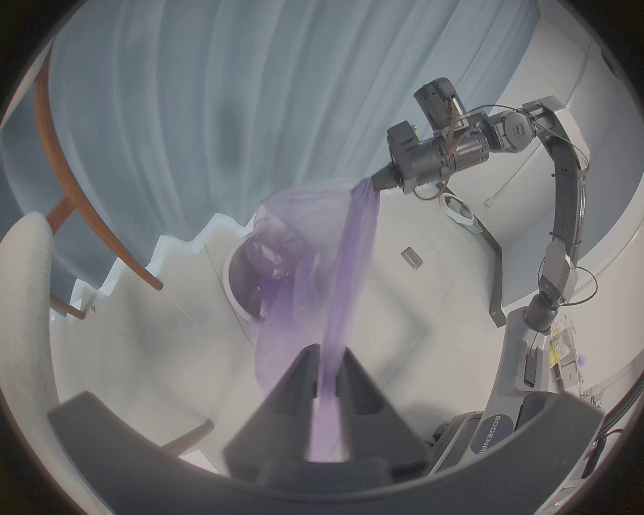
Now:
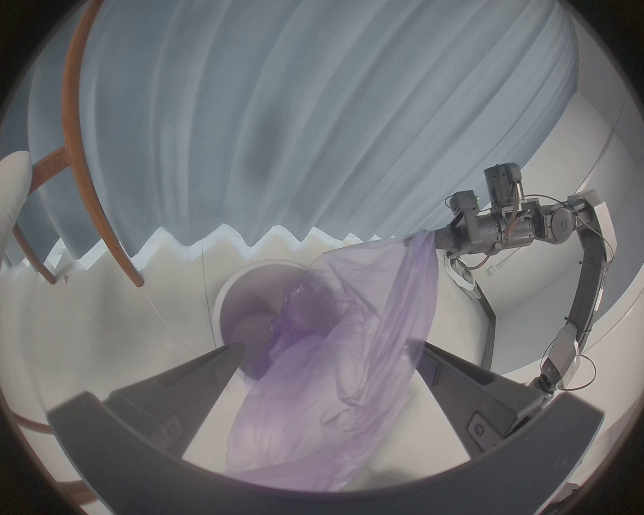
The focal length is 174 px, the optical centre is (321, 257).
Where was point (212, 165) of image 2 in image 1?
[190, 166]
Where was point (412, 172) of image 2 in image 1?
[379, 120]
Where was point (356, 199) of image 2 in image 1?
[330, 158]
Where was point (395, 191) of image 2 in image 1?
[368, 142]
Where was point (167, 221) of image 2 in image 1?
[166, 226]
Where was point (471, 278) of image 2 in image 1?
[470, 213]
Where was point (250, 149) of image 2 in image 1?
[218, 142]
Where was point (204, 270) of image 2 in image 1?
[210, 258]
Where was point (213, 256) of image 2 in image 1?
[215, 244]
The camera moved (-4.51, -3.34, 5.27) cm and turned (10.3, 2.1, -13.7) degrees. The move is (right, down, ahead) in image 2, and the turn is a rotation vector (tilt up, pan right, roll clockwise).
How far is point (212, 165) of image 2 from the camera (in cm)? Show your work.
Match in image 1: (190, 166)
Lens distortion: too large to triangulate
Depth by eye ≈ 33.4 cm
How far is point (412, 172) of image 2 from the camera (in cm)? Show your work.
Match in image 1: (379, 120)
Lens distortion: too large to triangulate
Depth by eye ≈ 63.1 cm
